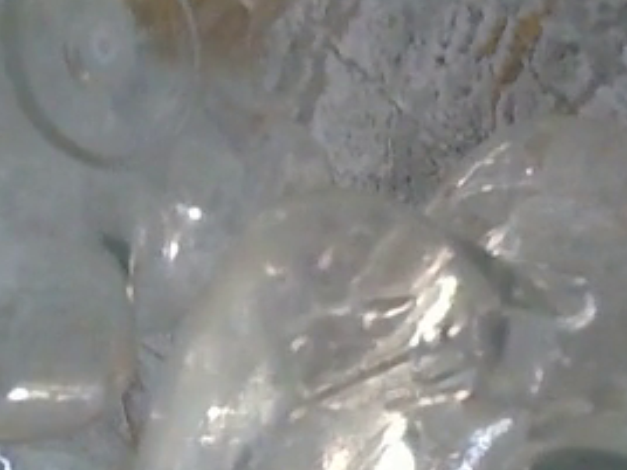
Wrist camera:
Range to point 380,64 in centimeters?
9.6 cm

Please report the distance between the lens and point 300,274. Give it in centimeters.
8.3 cm

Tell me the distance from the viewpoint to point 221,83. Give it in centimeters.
11.1 cm

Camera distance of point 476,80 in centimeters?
8.9 cm

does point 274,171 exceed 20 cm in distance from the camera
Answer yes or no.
No

